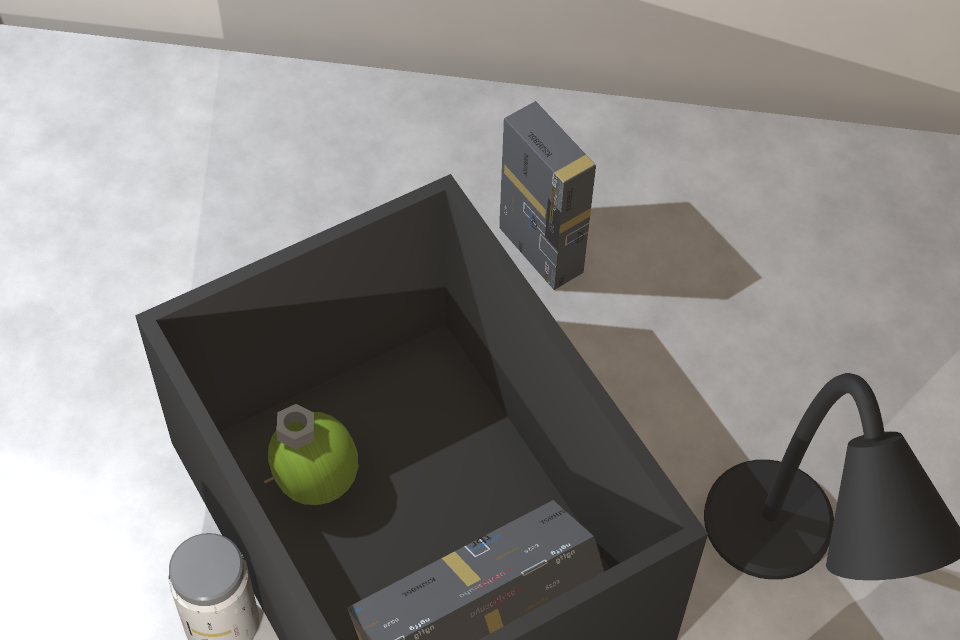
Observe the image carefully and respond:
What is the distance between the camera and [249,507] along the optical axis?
1300mm

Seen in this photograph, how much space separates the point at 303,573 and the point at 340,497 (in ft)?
0.267

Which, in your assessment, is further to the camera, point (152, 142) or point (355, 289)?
point (152, 142)

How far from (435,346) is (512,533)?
252mm

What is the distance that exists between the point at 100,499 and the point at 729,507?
22.62 inches

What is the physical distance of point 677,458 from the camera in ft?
5.177

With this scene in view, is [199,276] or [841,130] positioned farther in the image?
[841,130]

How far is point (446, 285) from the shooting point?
62.64 inches

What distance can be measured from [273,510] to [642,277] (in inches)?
17.28

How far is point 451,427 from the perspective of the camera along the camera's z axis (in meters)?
1.589

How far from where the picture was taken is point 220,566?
1.378 m

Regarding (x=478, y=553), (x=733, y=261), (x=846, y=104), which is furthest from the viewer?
(x=846, y=104)

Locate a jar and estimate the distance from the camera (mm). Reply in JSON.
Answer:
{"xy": [213, 589], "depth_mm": 1367}

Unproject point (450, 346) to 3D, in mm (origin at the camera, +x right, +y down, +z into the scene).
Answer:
(-29, 26, 1638)

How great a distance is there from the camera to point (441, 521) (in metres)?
1.535

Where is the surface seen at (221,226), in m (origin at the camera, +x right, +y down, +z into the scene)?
(-0.263, -0.095, 1.715)

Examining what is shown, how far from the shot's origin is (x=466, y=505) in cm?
154.5

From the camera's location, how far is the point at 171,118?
1791mm
